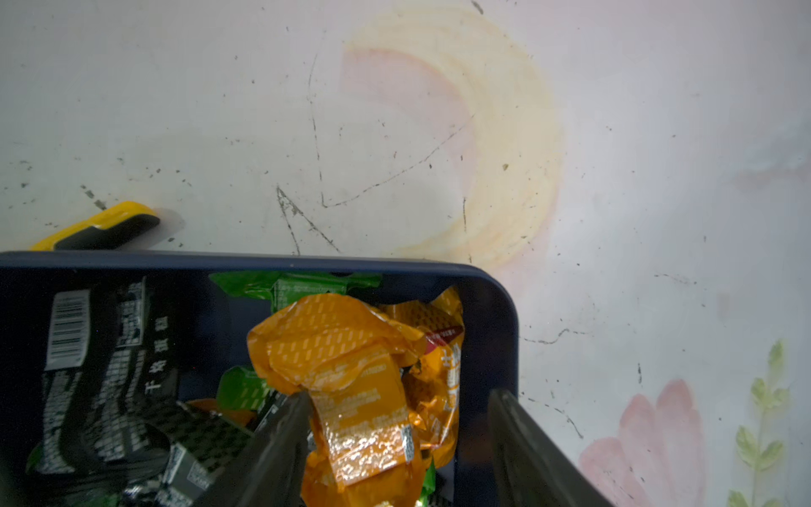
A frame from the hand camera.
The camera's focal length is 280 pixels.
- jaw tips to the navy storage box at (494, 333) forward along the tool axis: 0.031 m
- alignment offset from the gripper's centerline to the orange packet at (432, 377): 0.015 m right / 0.024 m down
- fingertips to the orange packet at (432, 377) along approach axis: 0.032 m
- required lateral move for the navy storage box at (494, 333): right
